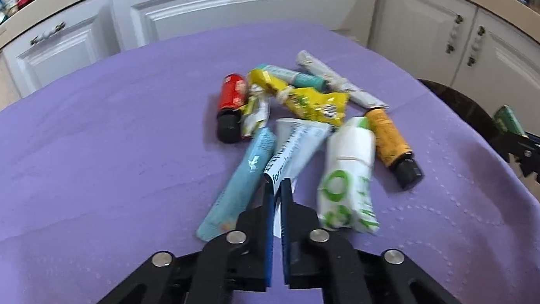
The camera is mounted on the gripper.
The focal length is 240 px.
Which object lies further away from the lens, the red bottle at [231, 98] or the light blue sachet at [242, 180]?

The red bottle.

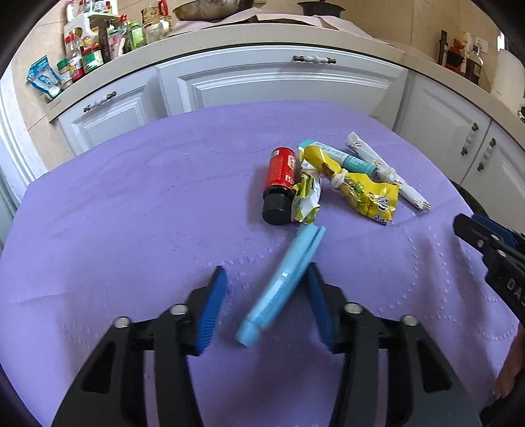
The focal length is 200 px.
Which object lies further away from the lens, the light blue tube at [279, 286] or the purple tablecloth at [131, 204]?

The purple tablecloth.

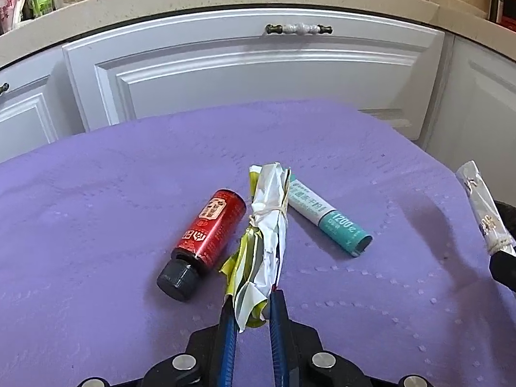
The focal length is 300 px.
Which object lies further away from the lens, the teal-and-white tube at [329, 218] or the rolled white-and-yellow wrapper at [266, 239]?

The teal-and-white tube.

